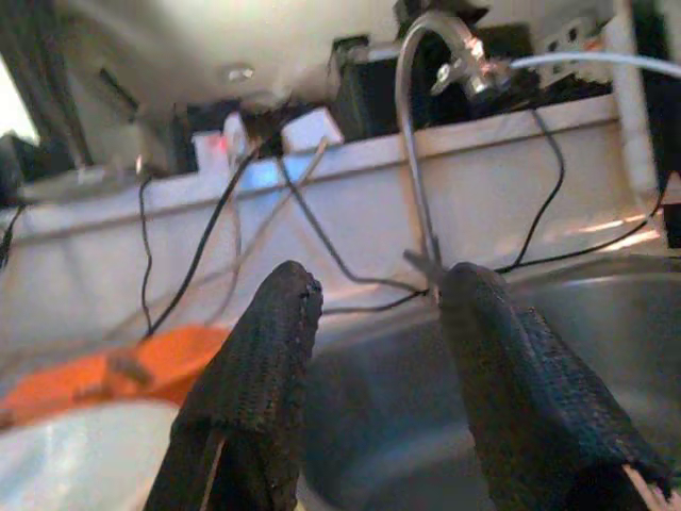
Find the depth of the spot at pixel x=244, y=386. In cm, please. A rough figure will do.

The spot at pixel x=244, y=386 is at a depth of 6 centimeters.

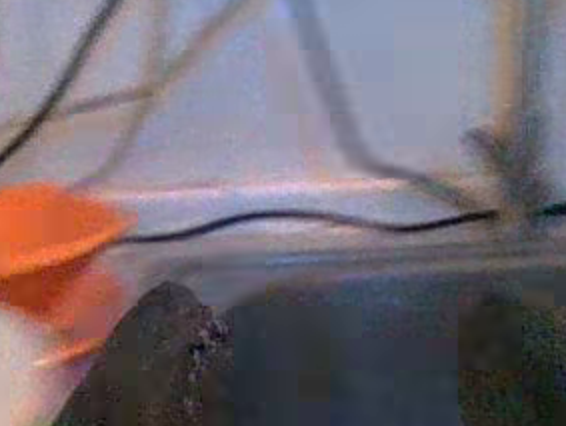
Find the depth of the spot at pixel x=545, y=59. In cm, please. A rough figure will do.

The spot at pixel x=545, y=59 is at a depth of 60 centimeters.

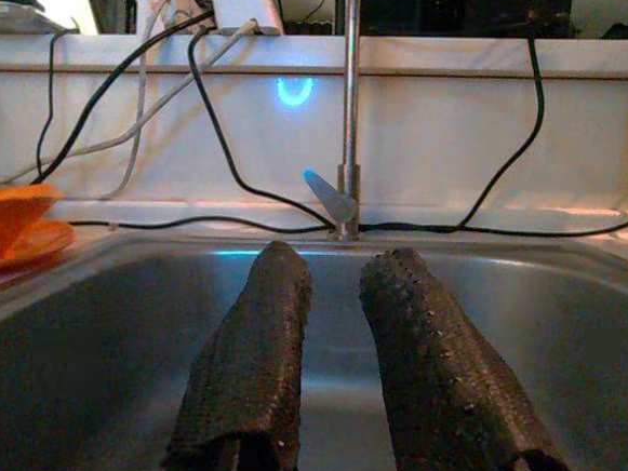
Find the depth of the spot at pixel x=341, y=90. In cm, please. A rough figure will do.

The spot at pixel x=341, y=90 is at a depth of 52 centimeters.

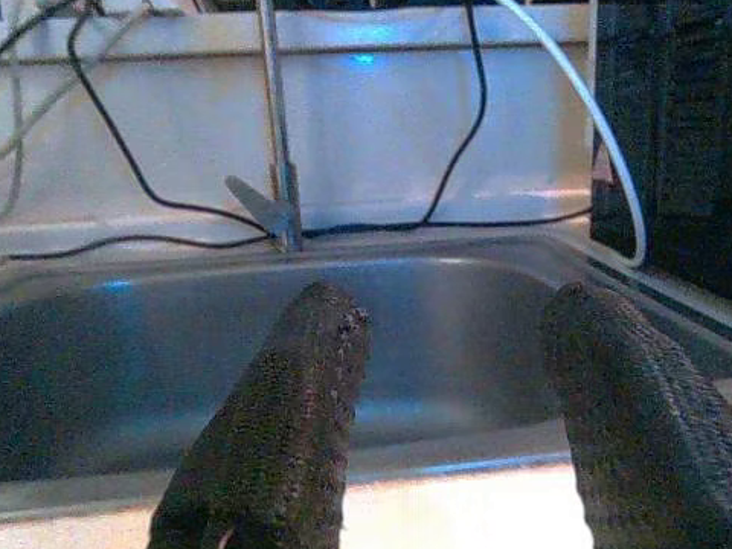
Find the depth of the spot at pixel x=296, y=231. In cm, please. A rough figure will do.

The spot at pixel x=296, y=231 is at a depth of 62 centimeters.

